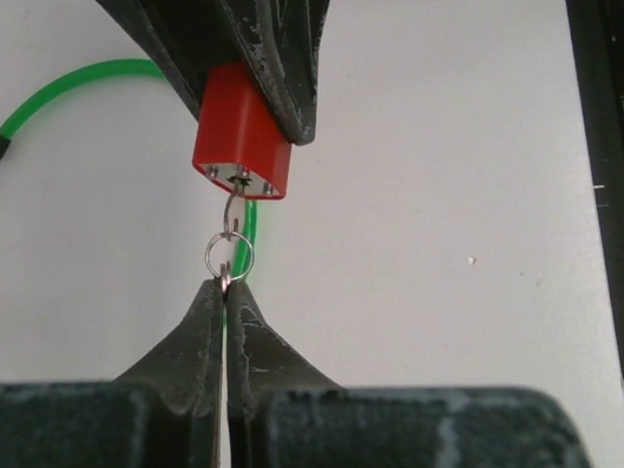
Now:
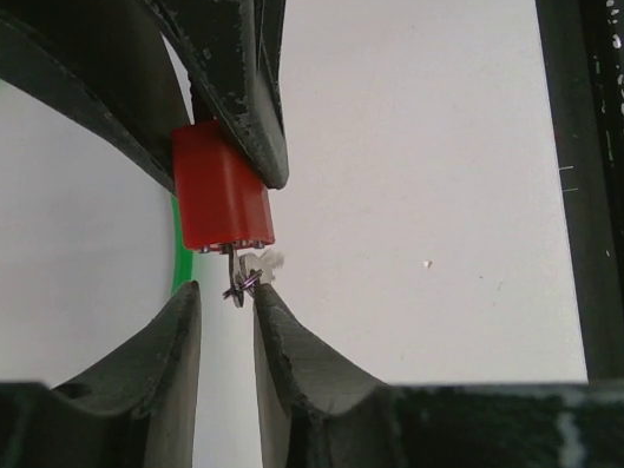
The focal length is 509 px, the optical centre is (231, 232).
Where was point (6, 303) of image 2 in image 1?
[65, 283]
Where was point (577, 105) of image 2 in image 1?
[608, 132]
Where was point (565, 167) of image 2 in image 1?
[598, 186]
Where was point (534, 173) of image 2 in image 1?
[571, 186]
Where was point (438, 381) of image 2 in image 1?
[479, 370]
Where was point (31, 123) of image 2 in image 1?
[115, 123]
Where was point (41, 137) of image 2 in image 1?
[124, 135]
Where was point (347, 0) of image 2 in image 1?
[411, 38]
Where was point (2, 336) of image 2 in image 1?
[56, 314]
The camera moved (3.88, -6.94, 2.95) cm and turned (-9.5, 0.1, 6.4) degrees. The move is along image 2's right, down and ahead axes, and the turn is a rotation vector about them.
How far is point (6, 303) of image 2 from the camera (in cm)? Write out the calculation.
Same point in image 1: (65, 283)
Lens distortion: small
Without the rotation = (65, 283) rotated by (9.5, -0.1, -6.4) degrees = (67, 217)
Shift in y = 217 - 303 = -86 px
Pixels from centre = 217 - 232 = -15 px
Depth = (focal length × move down - pixels from centre × move ahead) / shift = (509 × (-6.94) - (-15) × 2.95) / (-86) = (-3532.46 - (-44.25)) / (-86) = -3488.21 / (-86) = 40.6 cm
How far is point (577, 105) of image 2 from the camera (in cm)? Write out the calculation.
Same point in image 1: (608, 132)
Lens distortion: small
Without the rotation = (608, 132) rotated by (9.5, -0.1, -6.4) degrees = (608, -4)
Shift in y = -4 - 105 = -109 px
Pixels from centre = -4 - 232 = -236 px
Depth = (focal length × move down - pixels from centre × move ahead) / shift = (509 × (-6.94) - (-236) × 2.95) / (-109) = (-3532.46 - (-696.2)) / (-109) = -2836.26 / (-109) = 26.0 cm
